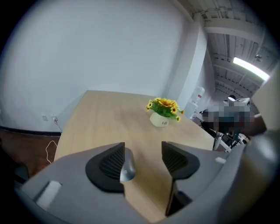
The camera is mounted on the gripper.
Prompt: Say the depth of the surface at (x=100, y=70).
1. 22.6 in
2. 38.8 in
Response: 1.

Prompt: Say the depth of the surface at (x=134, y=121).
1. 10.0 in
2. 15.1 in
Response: 2.

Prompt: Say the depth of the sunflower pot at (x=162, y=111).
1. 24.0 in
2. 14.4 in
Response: 2.

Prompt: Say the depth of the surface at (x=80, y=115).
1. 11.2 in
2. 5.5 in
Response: 1.

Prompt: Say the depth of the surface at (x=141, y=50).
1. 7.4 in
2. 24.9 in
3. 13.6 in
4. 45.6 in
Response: 2.

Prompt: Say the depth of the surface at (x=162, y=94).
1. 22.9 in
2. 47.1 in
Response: 2.

